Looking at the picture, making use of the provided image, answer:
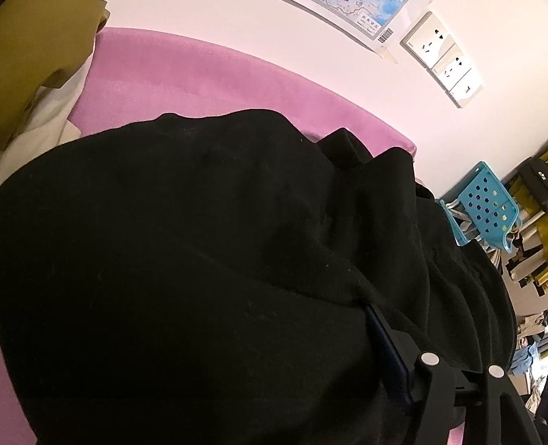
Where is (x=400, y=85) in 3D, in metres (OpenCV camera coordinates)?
(0.215, -0.247, 0.349)

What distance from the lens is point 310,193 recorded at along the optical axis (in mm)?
149

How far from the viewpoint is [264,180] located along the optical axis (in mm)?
132

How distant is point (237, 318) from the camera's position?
0.08 meters

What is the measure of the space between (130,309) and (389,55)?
435 millimetres

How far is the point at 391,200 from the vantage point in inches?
5.89

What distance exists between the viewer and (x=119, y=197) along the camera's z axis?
91 millimetres

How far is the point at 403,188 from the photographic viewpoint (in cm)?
15.6

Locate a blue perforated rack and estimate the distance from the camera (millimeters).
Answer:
[486, 210], 579 millimeters

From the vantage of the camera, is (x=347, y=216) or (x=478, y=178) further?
(x=478, y=178)

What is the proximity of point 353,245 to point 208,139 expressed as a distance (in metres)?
0.10

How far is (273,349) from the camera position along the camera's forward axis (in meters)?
0.07

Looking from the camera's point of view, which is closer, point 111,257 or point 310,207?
point 111,257

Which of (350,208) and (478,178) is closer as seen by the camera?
(350,208)

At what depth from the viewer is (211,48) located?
0.25 m

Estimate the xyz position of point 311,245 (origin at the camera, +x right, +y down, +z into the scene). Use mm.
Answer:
(18, 11, 116)

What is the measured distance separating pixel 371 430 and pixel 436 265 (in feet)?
0.57

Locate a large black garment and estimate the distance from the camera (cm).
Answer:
[205,230], 10.4 cm

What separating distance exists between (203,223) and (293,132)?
9.8cm

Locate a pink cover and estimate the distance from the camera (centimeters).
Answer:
(205, 72), 26.2 centimeters
